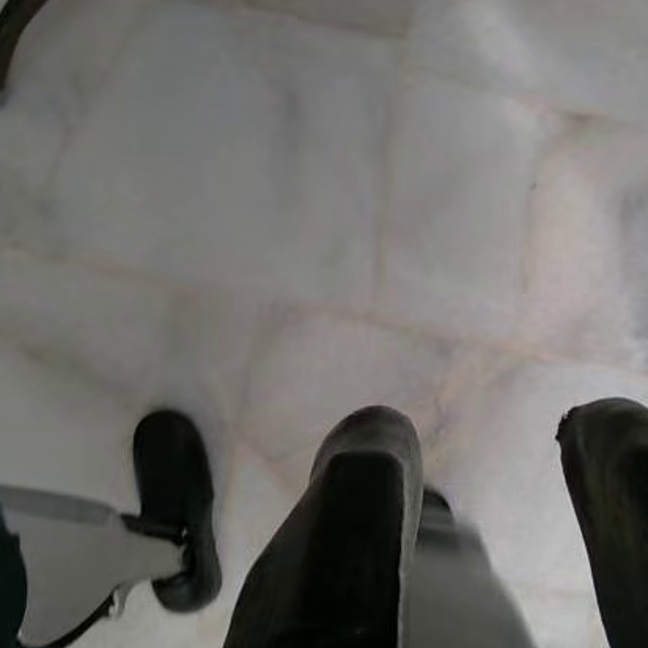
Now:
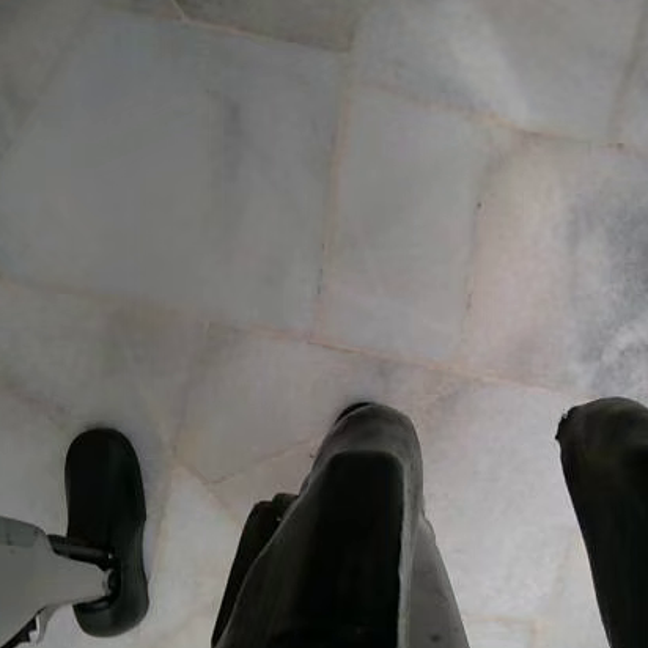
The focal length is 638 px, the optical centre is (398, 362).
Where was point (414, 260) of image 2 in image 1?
[471, 240]
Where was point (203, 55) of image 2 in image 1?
[263, 44]
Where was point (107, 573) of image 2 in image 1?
[182, 549]
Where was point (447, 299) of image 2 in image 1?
[503, 278]
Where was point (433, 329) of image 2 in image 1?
[490, 308]
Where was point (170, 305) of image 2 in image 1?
[232, 287]
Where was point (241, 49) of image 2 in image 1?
[300, 37]
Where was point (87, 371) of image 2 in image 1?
[150, 353]
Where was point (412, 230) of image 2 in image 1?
[469, 211]
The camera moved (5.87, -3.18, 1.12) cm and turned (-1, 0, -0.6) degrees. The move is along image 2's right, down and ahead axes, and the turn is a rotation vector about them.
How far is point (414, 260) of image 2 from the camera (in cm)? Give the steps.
Match in image 1: (471, 240)
Lens distortion: small
Corrected for the turn = (471, 240) rotated by (1, 0, 0.6) degrees = (473, 229)
Parallax in x = 473 - 414 = 59 px
Pixels from centre = 473 - 398 = 75 px
Depth = (focal length * move right - pixels from centre * move ahead) / parallax = (638 * 5.87 - 75 * 1.12) / 59 = (3745.06 - 84) / 59 = 3661.06 / 59 = 62.1 cm
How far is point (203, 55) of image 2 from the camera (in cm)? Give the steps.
Match in image 1: (263, 44)
Lens distortion: small
Corrected for the turn = (263, 44) rotated by (1, 0, 0.6) degrees = (265, 29)
Parallax in x = 265 - 203 = 62 px
Pixels from centre = 265 - 398 = -133 px
Depth = (focal length * move right - pixels from centre * move ahead) / parallax = (638 * 5.87 - (-133) * 1.12) / 62 = (3745.06 - (-148.96)) / 62 = 3894.02 / 62 = 62.8 cm
